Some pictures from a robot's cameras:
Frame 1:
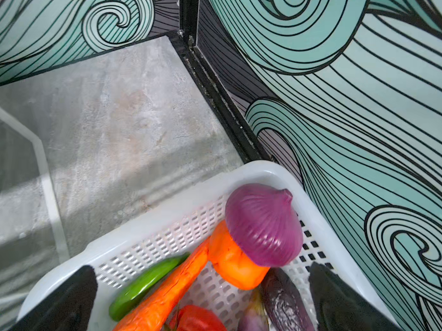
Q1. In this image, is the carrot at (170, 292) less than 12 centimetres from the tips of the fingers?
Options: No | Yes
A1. No

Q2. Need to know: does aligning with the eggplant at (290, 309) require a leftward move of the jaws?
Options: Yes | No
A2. No

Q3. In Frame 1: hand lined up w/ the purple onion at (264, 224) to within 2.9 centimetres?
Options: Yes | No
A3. No

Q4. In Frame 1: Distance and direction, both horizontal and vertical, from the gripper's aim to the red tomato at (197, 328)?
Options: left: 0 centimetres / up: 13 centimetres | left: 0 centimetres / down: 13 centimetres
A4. left: 0 centimetres / down: 13 centimetres

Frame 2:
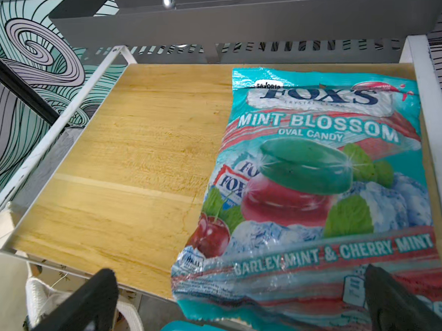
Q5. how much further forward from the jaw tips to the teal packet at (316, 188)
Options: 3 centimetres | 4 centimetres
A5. 4 centimetres

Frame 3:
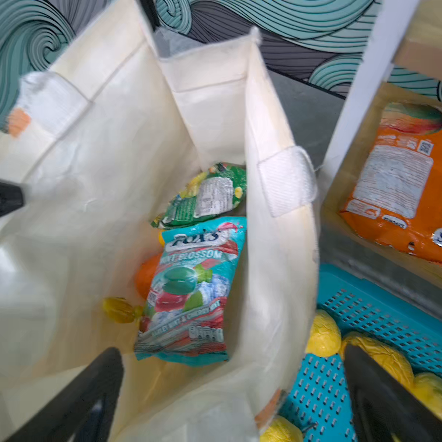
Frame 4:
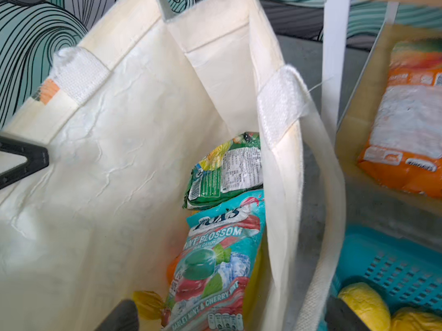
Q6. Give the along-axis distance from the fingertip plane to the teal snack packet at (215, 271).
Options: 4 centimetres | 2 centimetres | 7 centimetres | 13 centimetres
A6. 13 centimetres

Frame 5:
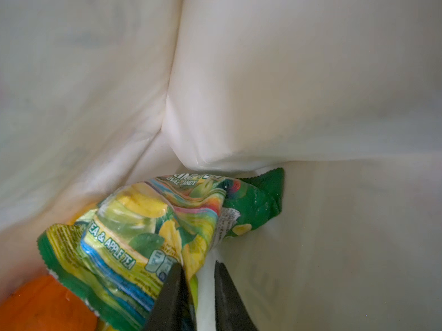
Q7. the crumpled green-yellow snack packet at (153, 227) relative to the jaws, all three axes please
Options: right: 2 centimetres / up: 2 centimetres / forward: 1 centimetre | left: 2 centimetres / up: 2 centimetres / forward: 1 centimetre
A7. left: 2 centimetres / up: 2 centimetres / forward: 1 centimetre

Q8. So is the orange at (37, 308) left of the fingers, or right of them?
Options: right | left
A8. left

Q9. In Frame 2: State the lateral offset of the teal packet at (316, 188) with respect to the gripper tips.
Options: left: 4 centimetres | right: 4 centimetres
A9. right: 4 centimetres

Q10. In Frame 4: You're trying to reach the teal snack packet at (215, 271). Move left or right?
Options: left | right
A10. left

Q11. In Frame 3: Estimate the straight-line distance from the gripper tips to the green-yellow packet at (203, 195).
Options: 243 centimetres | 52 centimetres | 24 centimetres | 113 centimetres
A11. 24 centimetres

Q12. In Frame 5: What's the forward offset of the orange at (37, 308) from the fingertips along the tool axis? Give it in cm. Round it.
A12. 1 centimetre

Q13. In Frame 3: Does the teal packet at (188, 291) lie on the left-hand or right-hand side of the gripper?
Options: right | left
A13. left

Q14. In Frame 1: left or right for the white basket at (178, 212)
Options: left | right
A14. left

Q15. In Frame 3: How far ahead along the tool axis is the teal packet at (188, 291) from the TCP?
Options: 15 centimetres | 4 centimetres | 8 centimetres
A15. 15 centimetres

